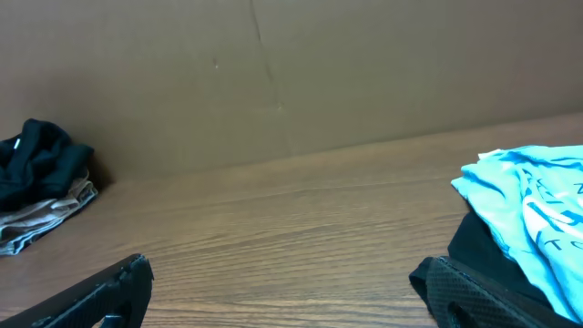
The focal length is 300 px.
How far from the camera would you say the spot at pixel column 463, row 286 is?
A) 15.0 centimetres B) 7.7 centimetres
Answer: B
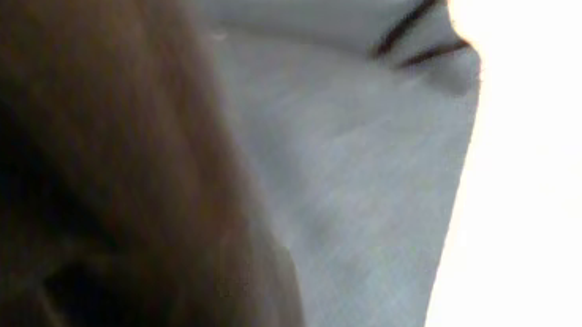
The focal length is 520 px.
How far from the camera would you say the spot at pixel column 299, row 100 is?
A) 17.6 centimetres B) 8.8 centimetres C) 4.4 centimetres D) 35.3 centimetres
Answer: A
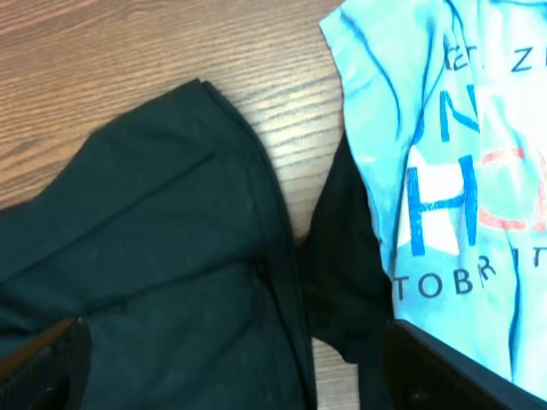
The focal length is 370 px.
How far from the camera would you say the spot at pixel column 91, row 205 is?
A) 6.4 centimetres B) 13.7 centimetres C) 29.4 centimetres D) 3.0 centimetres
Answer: C
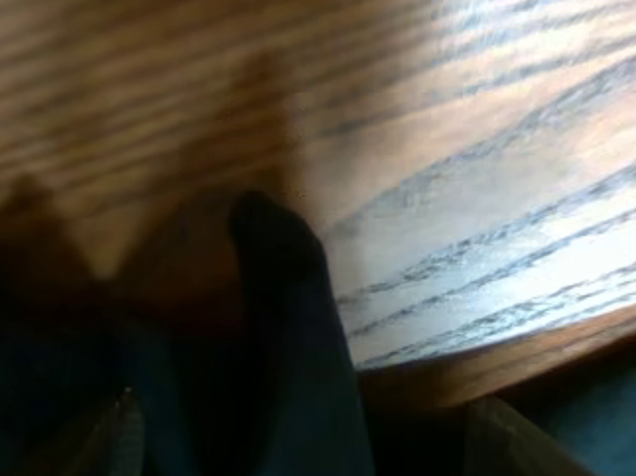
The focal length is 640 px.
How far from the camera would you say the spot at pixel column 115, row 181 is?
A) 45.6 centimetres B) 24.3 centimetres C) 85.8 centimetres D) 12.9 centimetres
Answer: D
